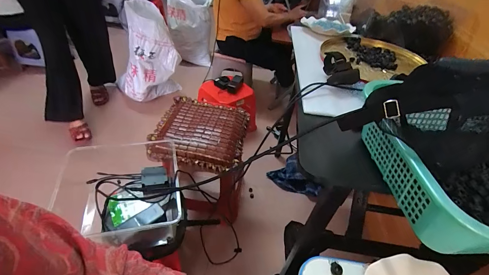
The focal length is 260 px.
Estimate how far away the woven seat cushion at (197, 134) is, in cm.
92.9
